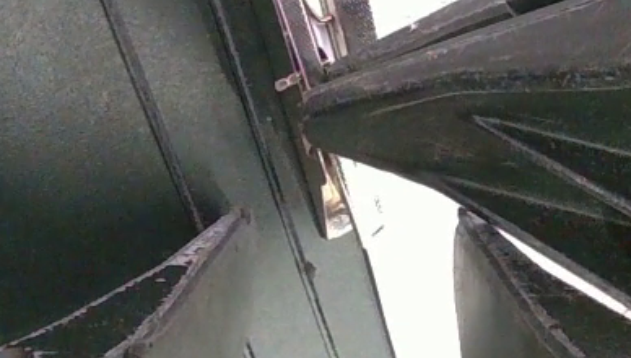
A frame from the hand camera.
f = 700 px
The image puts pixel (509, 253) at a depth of 11.6 centimeters.
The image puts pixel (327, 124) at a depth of 13.7 centimeters.
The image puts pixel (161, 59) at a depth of 13.3 centimeters.
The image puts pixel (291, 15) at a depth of 14.1 centimeters.
